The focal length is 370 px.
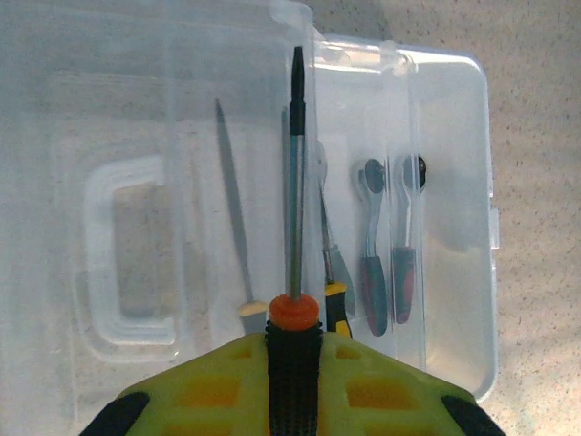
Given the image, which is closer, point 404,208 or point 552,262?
point 404,208

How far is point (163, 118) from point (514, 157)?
35.7cm

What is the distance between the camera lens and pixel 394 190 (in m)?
0.338

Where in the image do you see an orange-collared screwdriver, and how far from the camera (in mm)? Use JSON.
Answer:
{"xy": [295, 209], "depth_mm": 82}

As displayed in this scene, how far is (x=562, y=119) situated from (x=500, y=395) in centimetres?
31.7

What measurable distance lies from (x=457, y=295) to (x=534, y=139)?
218 mm

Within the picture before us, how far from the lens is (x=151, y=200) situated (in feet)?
0.862

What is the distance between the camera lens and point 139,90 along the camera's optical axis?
0.850ft

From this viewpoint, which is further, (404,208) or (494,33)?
(494,33)

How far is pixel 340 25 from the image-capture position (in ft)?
1.045

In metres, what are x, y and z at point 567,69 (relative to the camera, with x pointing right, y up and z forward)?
(0.321, 0.172, 0.429)

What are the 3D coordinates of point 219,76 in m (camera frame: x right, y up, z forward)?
(-0.054, 0.106, 0.280)

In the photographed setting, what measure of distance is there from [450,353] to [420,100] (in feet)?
0.760

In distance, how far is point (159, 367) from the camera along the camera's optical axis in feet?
0.870

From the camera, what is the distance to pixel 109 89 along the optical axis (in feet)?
0.828

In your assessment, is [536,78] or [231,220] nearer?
[231,220]

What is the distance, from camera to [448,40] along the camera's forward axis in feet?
1.191

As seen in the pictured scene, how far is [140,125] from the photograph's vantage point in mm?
260

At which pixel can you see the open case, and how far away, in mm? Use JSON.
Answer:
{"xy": [451, 133], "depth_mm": 315}
